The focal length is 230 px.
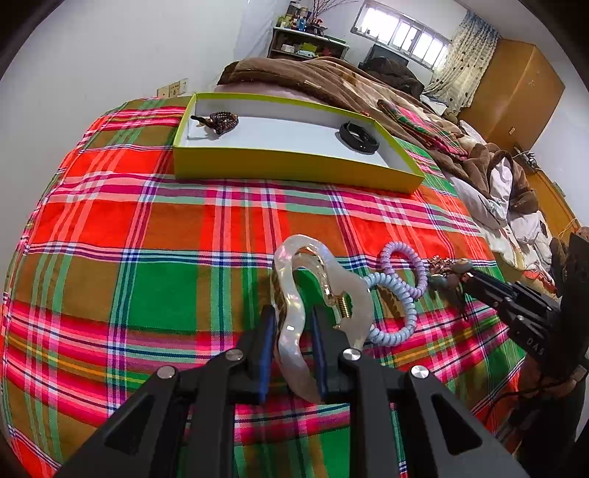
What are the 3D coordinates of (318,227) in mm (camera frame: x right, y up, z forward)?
(21, 20, 178)

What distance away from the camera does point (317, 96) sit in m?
0.41

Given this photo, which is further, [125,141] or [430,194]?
[430,194]

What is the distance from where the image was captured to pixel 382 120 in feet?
1.78

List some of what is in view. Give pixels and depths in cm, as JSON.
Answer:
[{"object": "yellow-green tray", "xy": [294, 170], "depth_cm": 19.3}]

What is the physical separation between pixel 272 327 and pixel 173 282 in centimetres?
7.1

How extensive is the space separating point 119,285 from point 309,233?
14.1 cm

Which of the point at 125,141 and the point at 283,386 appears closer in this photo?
the point at 283,386

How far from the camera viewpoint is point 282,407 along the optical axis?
102mm

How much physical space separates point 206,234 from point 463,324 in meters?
0.24

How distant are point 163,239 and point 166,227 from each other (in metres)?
0.01

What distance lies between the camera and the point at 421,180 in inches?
9.34

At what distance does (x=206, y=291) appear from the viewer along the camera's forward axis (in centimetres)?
12.8

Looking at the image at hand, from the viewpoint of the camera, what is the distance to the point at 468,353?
14.9 centimetres

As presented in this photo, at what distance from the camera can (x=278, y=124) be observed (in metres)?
0.27

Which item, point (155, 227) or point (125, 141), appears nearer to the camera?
point (155, 227)

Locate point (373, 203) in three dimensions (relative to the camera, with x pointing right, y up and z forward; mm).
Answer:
(85, 52, 220)

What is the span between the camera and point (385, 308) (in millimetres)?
152
